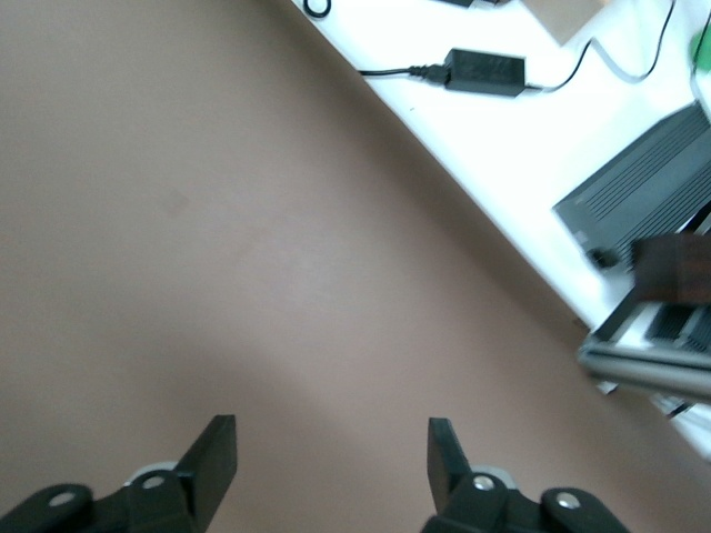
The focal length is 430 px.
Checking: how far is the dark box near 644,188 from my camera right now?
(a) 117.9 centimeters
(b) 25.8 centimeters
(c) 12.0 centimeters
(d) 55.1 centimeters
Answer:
(d)
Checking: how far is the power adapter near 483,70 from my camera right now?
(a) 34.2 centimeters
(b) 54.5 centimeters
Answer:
(b)
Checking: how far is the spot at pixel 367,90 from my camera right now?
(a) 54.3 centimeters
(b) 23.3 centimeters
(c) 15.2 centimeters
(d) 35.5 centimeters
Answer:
(a)
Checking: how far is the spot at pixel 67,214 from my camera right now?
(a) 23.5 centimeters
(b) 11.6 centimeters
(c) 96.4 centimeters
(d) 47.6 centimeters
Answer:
(d)
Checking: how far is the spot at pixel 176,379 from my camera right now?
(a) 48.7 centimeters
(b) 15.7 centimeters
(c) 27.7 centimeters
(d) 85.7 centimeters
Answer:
(a)
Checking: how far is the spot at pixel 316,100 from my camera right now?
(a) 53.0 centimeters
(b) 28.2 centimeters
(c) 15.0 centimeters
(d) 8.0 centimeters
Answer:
(a)
